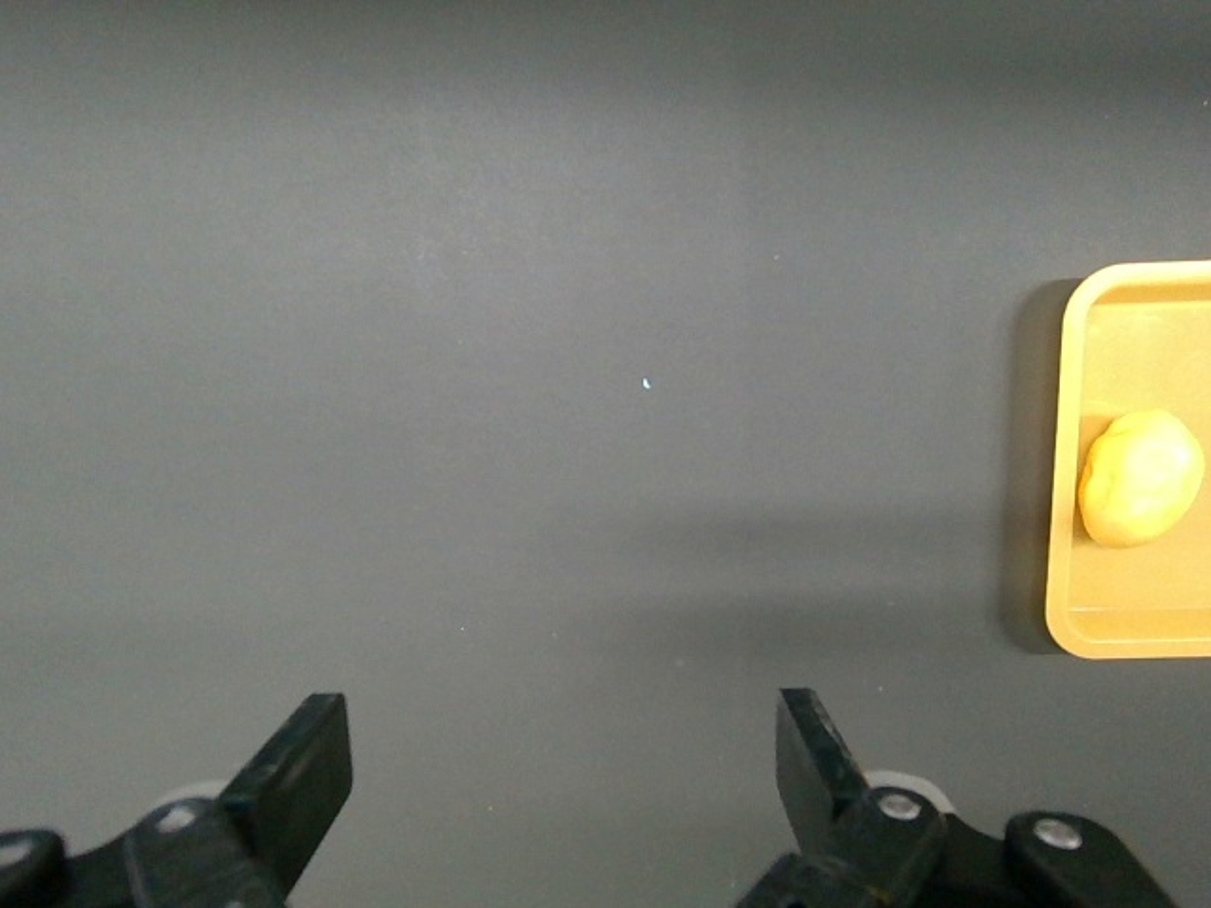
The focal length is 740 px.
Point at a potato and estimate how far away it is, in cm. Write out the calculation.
Location: (1141, 479)
Edges: (1096, 439), (1178, 521)
Size in pixels = sqrt((1178 - 1096)^2 + (521 - 439)^2) = 116 px
True size ≈ 6.8 cm
Distance from the camera = focal length * true size / size in pixels = 740 * 6.8 / 116 = 43.4 cm
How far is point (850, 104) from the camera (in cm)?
47.5
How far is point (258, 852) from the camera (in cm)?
11.3
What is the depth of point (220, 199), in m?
0.492
